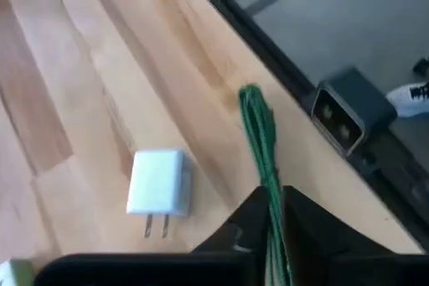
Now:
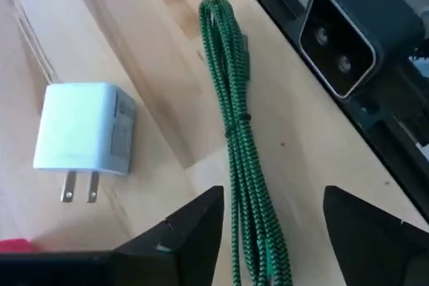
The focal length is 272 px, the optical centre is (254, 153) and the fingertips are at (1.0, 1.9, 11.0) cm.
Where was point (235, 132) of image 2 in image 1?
[267, 182]
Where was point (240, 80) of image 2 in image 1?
[270, 144]
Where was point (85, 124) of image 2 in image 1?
[163, 180]
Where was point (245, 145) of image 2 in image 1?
[275, 191]
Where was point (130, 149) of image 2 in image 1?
[189, 197]
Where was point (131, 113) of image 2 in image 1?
[189, 170]
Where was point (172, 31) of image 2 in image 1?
[217, 108]
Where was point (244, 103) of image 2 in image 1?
[272, 160]
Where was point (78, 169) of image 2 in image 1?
[159, 212]
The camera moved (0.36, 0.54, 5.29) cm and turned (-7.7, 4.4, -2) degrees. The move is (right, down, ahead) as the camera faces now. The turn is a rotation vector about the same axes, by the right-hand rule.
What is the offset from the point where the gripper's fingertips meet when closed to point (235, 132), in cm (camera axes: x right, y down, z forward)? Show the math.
In image 1: (267, 182)
Lens distortion: small
With the camera's turn undone = (267, 182) rotated by (7.7, -4.4, 2) degrees = (246, 145)
Shift in y = 145 - 132 = 13 px
Pixels from centre = 145 - 153 = -8 px
Depth = (focal length * move down - pixels from centre * move ahead) / shift = (272 * 0.54 - (-8) * 5.29) / 13 = (146.88 - (-42.32)) / 13 = 189.2 / 13 = 14.6 cm
Right of the camera = (x - centre x) * depth / focal length = (235 - 254) * 14.6 / 272 = -1.0 cm
Down from the camera = (y - centre y) * depth / focal length = (132 - 153) * 14.6 / 272 = -1.1 cm
From the fingertips = (right, down, depth) - fingertips = (-1.0, -1.1, 14.6) - (1.0, 1.9, 11.0) = (-2.0, -3.0, 3.6) cm
Between the fingers? no
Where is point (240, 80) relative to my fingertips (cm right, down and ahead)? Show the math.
In image 1: (270, 144)
Lens distortion: small
With the camera's turn undone = (270, 144) rotated by (7.7, -4.4, 2) degrees = (250, 107)
Shift in y = 107 - 80 = 27 px
Pixels from centre = 107 - 153 = -46 px
Depth = (focal length * move down - pixels from centre * move ahead) / shift = (272 * 0.54 - (-46) * 5.29) / 27 = (146.88 - (-243.34)) / 27 = 390.22 / 27 = 14.5 cm
Right of the camera = (x - centre x) * depth / focal length = (240 - 254) * 14.5 / 272 = -0.7 cm
Down from the camera = (y - centre y) * depth / focal length = (80 - 153) * 14.5 / 272 = -3.9 cm
From the fingertips = (right, down, depth) - fingertips = (-0.7, -3.9, 14.5) - (1.0, 1.9, 11.0) = (-1.7, -5.8, 3.5) cm
Between the fingers? no
